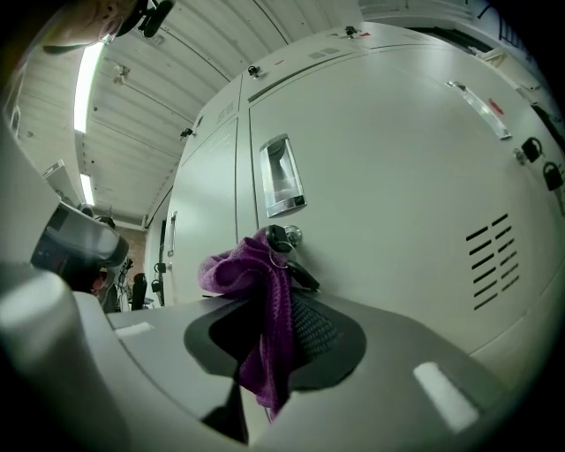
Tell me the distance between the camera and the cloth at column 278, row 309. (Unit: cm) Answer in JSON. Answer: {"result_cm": 9.4}
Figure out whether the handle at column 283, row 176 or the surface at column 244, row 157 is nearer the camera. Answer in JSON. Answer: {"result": "handle at column 283, row 176"}
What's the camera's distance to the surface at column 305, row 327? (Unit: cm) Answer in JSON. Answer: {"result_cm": 7.8}
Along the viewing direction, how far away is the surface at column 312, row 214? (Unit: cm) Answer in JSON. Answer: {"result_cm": 11.5}
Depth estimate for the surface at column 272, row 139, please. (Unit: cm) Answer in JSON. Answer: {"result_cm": 16.3}
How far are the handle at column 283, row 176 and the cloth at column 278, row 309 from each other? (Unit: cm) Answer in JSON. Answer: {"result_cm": 12.7}
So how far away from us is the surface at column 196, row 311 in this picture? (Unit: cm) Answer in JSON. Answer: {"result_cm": 6.0}
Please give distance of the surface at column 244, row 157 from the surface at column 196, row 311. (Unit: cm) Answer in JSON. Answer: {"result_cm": 19.2}
